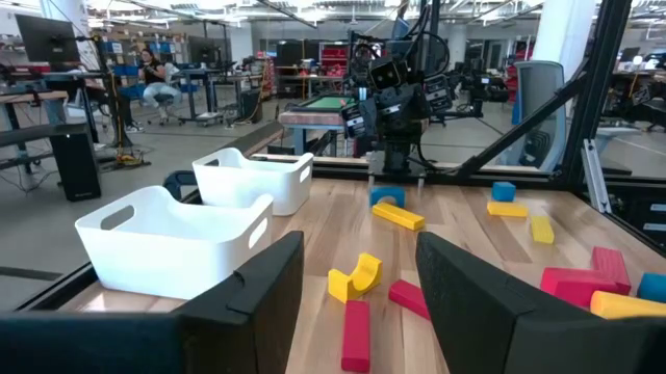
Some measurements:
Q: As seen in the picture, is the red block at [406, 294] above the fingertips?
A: no
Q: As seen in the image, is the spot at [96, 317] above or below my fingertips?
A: below
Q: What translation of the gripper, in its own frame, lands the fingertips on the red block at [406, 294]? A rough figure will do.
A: 65 mm to the right, 172 mm down, 204 mm forward
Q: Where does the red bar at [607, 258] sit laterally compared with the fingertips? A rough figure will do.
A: 314 mm to the right
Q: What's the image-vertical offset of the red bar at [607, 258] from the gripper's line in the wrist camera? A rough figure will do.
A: 157 mm down
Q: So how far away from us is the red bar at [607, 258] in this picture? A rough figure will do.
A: 399 mm
